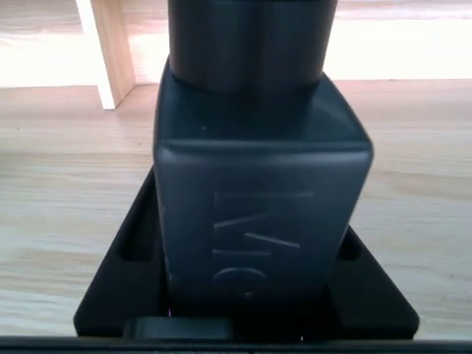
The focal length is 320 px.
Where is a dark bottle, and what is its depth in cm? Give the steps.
Pixel: (263, 152)
Endpoints: (154, 153), (372, 153)
Size in pixels = 372 − 154 = 218 px
Physical size ≈ 3.6 cm
Distance from the camera = focal length × physical size ÷ size in pixels = 320 × 3.6 ÷ 218 = 5.3 cm
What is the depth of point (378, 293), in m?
0.071
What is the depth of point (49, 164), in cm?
35.8
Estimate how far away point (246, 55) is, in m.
0.056
